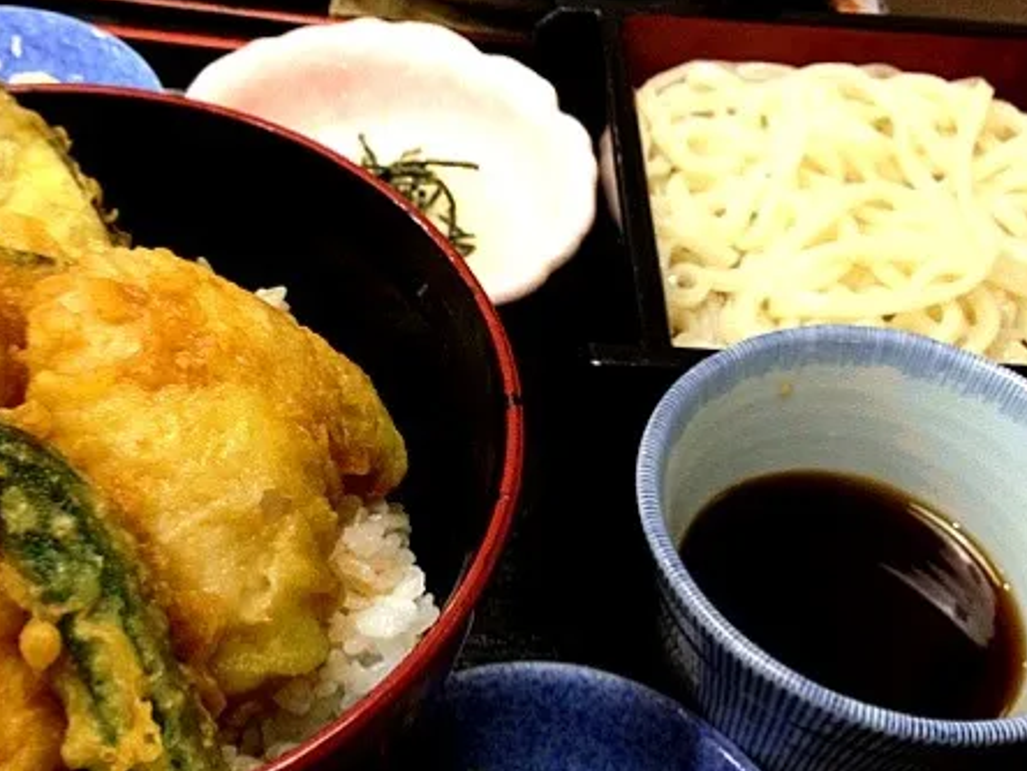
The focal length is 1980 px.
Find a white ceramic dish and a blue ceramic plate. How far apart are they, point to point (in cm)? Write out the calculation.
White ceramic dish: pixel (433, 121), depth ≈ 52.1 cm
Blue ceramic plate: pixel (31, 45), depth ≈ 50.1 cm
Gap across the image ≈ 10.3 cm
Depth gap = 52.1 - 50.1 = 2.0 cm
Total distance = sqrt(gap across the image^2 + depth gap^2) = sqrt(10.3^2 + 2.0^2) = 10.5 cm
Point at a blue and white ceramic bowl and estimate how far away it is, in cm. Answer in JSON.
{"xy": [942, 466], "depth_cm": 41.5}
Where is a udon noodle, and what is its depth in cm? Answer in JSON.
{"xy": [877, 214], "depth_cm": 51.0}
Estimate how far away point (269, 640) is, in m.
0.319
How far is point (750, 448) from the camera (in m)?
0.418
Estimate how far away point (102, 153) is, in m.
0.372
